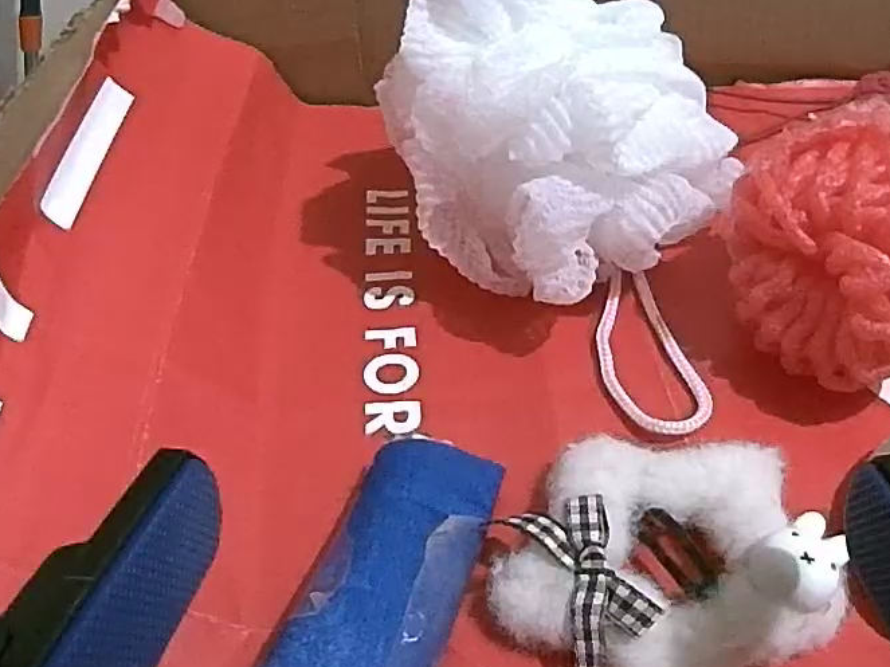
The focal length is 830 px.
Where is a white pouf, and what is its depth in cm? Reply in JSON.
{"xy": [549, 142], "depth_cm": 17.5}
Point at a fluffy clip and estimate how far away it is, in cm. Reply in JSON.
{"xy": [670, 599], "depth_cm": 12.9}
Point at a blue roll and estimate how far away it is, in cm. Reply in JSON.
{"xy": [368, 666], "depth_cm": 11.5}
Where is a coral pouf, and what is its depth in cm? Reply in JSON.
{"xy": [845, 250], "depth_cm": 16.1}
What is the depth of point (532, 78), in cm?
17.6
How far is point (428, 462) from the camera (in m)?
0.154
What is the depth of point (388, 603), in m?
0.125
